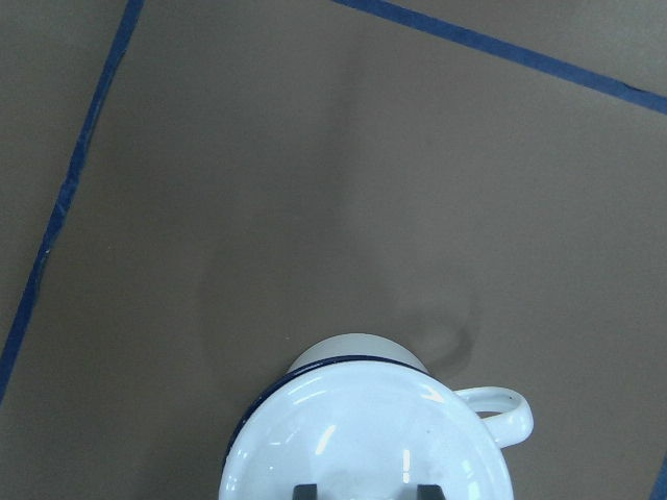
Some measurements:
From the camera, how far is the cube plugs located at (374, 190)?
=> I can't tell, because I don't see any cube plugs.
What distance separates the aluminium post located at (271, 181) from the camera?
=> No aluminium post in view, so I can't say.
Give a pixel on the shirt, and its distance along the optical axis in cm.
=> I can't spot any shirt.
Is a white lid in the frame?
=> yes
